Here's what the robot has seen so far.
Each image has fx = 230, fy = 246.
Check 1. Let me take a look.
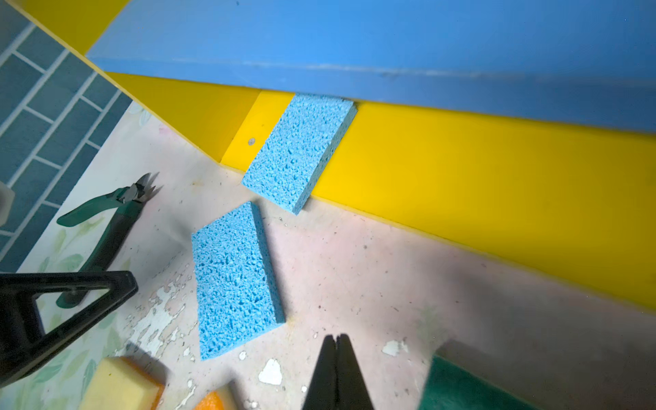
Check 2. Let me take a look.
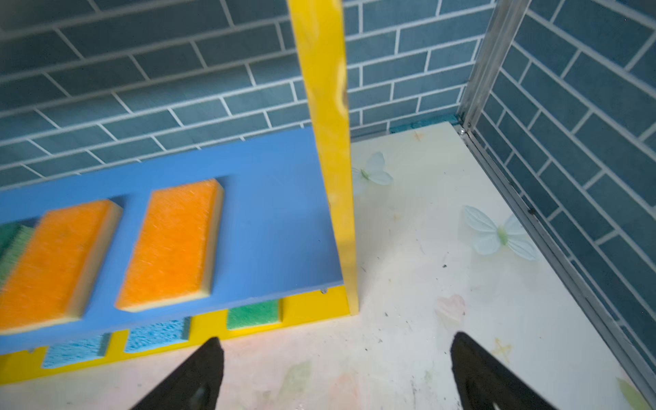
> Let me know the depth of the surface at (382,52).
It's about 0.402 meters away.
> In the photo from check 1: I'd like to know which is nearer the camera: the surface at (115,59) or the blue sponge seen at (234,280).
the surface at (115,59)
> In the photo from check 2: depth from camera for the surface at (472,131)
Estimated at 0.524 meters.
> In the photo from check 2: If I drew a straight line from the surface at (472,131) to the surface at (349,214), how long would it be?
About 0.539 meters apart.
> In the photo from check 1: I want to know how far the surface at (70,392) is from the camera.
Somewhere near 0.248 meters.
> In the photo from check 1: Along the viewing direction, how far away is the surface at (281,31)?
Roughly 0.097 meters from the viewpoint.
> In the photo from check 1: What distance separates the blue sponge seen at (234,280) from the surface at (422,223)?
~0.173 meters
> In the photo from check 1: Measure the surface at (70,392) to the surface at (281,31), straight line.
~0.394 meters
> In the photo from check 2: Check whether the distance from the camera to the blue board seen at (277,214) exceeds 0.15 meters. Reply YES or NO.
YES
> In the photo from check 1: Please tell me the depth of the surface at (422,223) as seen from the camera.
I'd estimate 0.182 meters.
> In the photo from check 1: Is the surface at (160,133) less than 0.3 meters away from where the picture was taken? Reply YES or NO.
NO
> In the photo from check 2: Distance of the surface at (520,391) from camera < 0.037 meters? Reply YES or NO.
NO
